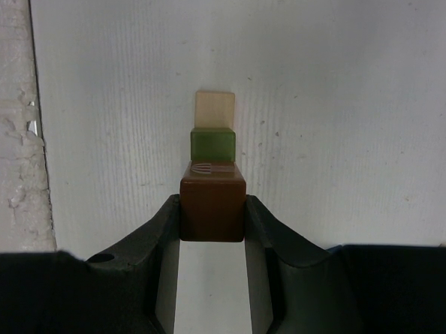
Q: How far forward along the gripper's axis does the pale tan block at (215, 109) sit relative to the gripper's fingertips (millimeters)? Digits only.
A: 87
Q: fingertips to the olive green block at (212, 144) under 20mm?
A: no
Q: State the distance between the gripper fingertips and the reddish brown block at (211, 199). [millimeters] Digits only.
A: 18
